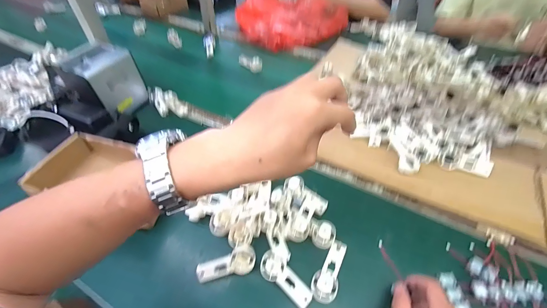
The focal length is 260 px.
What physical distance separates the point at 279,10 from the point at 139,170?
1.006 m

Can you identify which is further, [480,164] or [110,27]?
[110,27]

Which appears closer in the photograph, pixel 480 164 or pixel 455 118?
pixel 480 164

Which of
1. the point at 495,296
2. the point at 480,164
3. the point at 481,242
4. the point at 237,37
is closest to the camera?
the point at 495,296

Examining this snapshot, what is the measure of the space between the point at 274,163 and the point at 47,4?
1.773 metres

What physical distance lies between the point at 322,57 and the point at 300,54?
0.081 meters

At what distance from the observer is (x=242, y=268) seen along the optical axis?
427 millimetres

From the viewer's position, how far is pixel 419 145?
556mm

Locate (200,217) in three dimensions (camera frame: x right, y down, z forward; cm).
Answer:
(-13.5, 11.7, 48.6)

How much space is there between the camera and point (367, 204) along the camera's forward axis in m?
0.516

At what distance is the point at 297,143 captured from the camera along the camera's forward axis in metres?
0.230

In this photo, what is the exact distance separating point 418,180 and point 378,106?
203mm

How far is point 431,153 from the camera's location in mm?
555

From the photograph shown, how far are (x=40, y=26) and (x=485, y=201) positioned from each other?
1.709m

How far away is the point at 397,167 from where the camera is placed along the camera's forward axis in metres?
0.550

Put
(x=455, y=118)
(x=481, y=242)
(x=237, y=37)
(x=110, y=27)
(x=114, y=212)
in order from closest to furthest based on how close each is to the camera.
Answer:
(x=114, y=212) < (x=481, y=242) < (x=455, y=118) < (x=237, y=37) < (x=110, y=27)

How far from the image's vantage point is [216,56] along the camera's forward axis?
3.202ft

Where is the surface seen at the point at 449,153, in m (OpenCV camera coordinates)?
(0.369, -0.001, 0.550)

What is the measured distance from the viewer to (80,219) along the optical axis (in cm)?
21.2

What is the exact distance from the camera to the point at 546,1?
84.8cm

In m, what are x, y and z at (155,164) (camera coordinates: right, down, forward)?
(-0.099, 0.009, 0.220)

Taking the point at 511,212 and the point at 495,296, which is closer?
the point at 495,296

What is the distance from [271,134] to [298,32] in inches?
34.43
